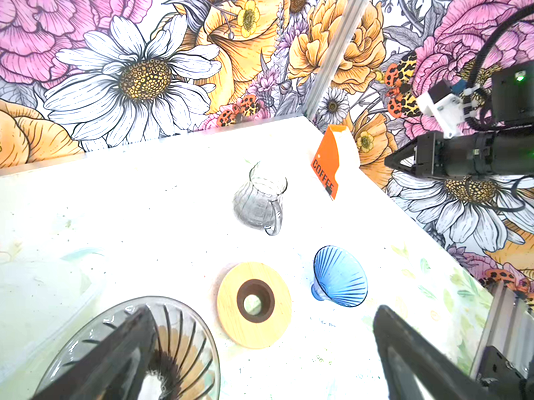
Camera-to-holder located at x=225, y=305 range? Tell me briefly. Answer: 13.5 inches or so.
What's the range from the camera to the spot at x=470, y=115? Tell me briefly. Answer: Looks like 13.0 inches.
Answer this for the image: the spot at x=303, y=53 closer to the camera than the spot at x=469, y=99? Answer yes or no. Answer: No
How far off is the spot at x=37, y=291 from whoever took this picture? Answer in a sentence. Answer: That's 12.1 inches.
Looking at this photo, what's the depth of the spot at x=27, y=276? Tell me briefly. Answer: Depth: 12.3 inches.
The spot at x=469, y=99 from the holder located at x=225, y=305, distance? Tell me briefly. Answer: Roughly 18.1 inches.
